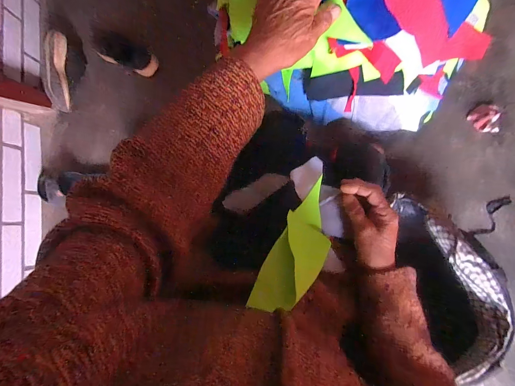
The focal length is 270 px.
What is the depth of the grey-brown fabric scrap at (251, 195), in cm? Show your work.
Edge pixels: (226, 209), (285, 176)
True size ≈ 10.7 cm
Size in the image = √((285 − 226)² + (209 − 176)²) = 68 px
Depth = focal length × true size ÷ size in the image = 270 × 10.7 ÷ 68 = 42.5 cm
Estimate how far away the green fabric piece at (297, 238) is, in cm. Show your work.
Edge pixels: (322, 175), (255, 308)
True size ≈ 19.2 cm
Size in the image = √((322 − 255)² + (308 − 175)²) = 149 px
Depth = focal length × true size ÷ size in the image = 270 × 19.2 ÷ 149 = 34.8 cm
